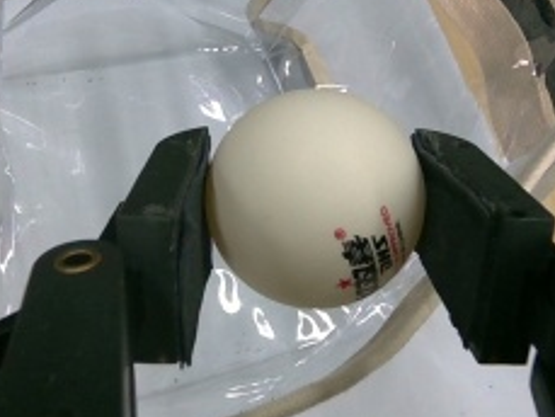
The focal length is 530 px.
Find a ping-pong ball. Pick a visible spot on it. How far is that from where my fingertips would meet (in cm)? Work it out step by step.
Where the fingertips would meet: pixel (309, 170), depth ~ 11.2 cm
Ping-pong ball: pixel (316, 187), depth ~ 8.2 cm
Ahead = object depth - fingertip depth = 8.2 - 11.2 = -3.0 cm
Right of the fingertips ~ -0.1 cm
Down from the fingertips ~ 0.1 cm
Straight-line distance = sqrt(ahead**2 + right**2 + down**2) = sqrt((-3.0)**2 + (-0.1)**2 + 0.1**2) = 3.0 cm
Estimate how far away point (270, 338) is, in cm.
29.7
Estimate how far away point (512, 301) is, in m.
0.073
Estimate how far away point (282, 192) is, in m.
0.082
